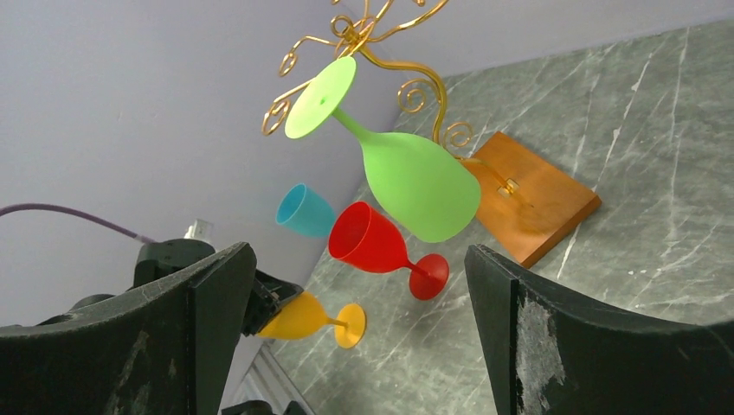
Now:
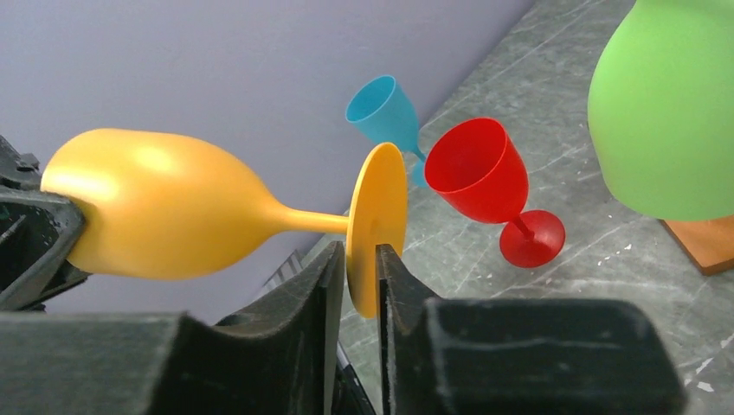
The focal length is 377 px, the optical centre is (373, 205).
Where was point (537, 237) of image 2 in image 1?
[430, 274]
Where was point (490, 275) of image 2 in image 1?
[407, 312]
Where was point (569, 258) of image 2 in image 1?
[453, 283]
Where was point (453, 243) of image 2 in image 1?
[379, 297]
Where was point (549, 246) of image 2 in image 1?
[440, 278]
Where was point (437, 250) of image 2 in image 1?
[369, 305]
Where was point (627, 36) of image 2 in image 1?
[368, 157]
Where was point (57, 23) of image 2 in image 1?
[41, 204]
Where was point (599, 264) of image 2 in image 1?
hidden
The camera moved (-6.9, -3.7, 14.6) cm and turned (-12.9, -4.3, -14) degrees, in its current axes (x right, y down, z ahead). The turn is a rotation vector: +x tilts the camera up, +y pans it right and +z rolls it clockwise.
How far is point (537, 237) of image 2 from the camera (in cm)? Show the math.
In image 1: (430, 274)
Lens distortion: small
Without the rotation = (430, 274) rotated by (12.9, 4.3, 14) degrees = (450, 205)
Disparity in x = 450 - 537 = -87 px
Pixels from centre = 450 - 373 = 77 px
Depth = (focal length * move right - pixels from centre * move ahead) / disparity = (377 * (-6.9) - 77 * 14.6) / (-87) = (-2601.3 - 1124.2) / (-87) = -3725.5 / (-87) = 42.8 cm
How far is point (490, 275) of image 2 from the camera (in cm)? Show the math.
In image 1: (407, 312)
Lens distortion: small
Without the rotation = (407, 312) rotated by (12.9, 4.3, 14) degrees = (418, 234)
Disparity in x = 418 - 490 = -72 px
Pixels from centre = 418 - 373 = 45 px
Depth = (focal length * move right - pixels from centre * move ahead) / disparity = (377 * (-6.9) - 45 * 14.6) / (-72) = (-2601.3 - 657) / (-72) = -3258.3 / (-72) = 45.3 cm
